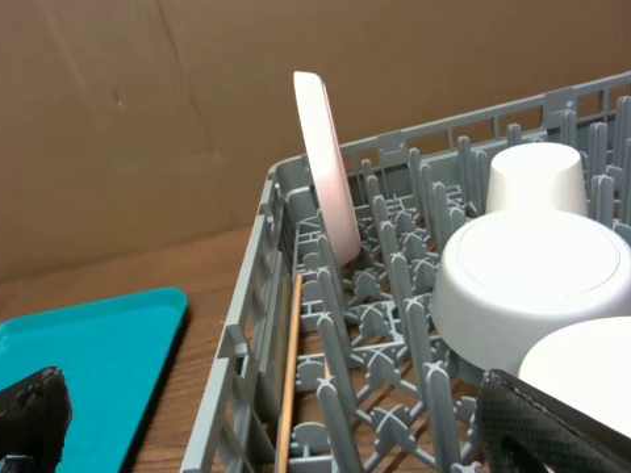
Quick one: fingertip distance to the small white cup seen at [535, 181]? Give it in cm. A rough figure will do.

28 cm.

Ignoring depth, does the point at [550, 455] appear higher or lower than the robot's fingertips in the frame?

Lower.

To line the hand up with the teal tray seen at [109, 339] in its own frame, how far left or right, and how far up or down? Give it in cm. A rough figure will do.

18 cm left / 23 cm down.

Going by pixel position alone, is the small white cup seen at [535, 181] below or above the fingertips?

Above.

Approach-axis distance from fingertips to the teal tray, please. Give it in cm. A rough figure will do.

31 cm.

